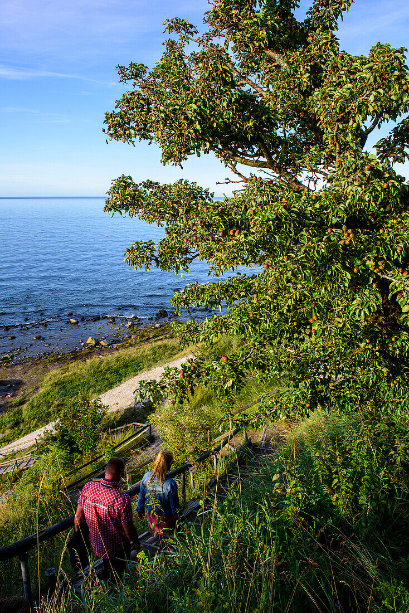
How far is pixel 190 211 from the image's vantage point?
6293 millimetres

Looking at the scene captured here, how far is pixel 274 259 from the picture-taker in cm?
533

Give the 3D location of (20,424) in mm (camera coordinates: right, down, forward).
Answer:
(-11237, 7225, 21156)

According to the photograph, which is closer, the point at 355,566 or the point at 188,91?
the point at 355,566

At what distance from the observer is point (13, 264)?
7688 cm

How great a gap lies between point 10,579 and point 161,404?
10.5m

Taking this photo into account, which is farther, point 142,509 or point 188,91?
point 188,91

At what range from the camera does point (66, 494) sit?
433 cm

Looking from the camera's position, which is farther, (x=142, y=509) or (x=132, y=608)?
(x=142, y=509)

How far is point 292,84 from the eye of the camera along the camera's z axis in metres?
7.01

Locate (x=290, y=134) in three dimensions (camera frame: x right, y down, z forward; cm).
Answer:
(194, -388, 782)

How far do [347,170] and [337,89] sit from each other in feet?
4.97

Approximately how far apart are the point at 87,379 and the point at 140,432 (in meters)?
12.5

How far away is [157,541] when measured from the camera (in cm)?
492

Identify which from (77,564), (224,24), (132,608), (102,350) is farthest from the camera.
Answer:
(102,350)

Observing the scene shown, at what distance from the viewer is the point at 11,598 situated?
3.50 m

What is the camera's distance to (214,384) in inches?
230

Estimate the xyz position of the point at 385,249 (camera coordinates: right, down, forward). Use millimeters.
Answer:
(2616, -818, 5016)

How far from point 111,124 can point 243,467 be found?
8100mm

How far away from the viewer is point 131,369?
26750mm

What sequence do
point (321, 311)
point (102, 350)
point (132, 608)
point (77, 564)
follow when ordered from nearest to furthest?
point (132, 608), point (77, 564), point (321, 311), point (102, 350)

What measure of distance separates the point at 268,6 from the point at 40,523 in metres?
12.1

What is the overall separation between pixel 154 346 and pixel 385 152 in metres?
26.7
